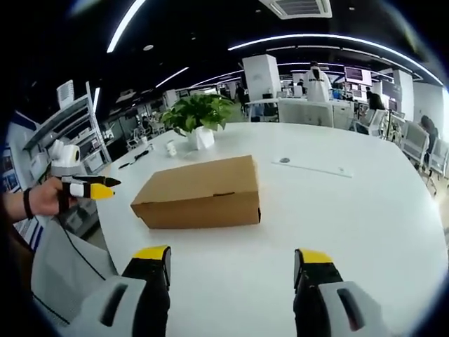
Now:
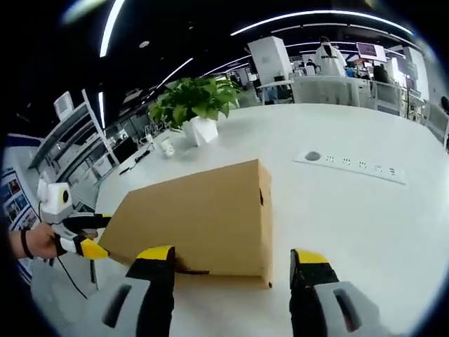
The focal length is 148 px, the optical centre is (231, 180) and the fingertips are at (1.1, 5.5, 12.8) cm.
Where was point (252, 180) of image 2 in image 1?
[249, 168]
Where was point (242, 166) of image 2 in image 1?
[239, 159]
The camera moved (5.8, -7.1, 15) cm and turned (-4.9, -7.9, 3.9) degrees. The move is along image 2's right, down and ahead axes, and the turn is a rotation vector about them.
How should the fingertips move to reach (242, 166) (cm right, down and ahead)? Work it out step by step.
Same point in image 1: (239, 159)
Lens distortion: too large to triangulate
Estimated depth ≈ 19.6 cm
Right of the camera = (x - centre x) * depth / focal length = (242 - 231) * 19.6 / 148 = 1.5 cm
Down from the camera = (y - centre y) * depth / focal length = (166 - 180) * 19.6 / 148 = -1.9 cm
Offset = (right, down, depth) - fingertips = (1.5, -1.9, 19.6) - (1.1, 5.5, 12.8) = (0.4, -7.4, 6.8) cm
Would closing now pinch that exact spot? no
